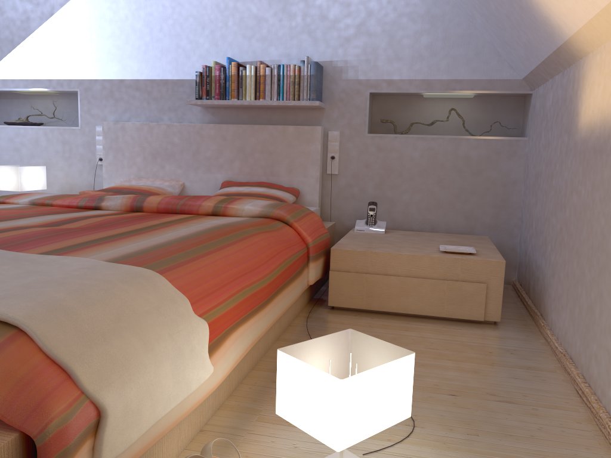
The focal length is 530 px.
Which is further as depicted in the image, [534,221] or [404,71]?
[404,71]

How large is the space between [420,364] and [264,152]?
201cm

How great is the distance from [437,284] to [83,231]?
5.40ft

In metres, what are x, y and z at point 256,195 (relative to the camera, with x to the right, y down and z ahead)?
(-0.31, -0.21, 3.33)

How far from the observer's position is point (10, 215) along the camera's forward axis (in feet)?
7.78

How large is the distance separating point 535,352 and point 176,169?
2.63m

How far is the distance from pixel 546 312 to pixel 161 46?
3052mm

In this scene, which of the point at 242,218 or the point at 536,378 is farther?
the point at 242,218

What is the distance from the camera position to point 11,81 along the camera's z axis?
4.13 m

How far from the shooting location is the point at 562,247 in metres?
2.32

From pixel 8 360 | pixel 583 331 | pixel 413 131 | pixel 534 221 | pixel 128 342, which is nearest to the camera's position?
pixel 8 360

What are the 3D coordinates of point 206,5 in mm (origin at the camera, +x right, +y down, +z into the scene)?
(-689, -1562, 3690)

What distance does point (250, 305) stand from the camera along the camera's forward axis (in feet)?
5.67

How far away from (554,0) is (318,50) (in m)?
1.80

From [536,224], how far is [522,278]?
1.42 feet

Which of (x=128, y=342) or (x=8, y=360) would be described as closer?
(x=8, y=360)

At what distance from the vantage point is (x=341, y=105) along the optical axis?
11.7ft

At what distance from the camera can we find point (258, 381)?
6.20ft

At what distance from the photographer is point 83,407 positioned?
90 cm

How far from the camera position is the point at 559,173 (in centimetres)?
246

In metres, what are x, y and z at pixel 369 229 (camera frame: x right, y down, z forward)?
(0.40, 0.00, 3.35)

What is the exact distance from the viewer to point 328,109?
141 inches

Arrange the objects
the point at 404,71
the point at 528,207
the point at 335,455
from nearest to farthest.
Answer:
the point at 335,455, the point at 528,207, the point at 404,71
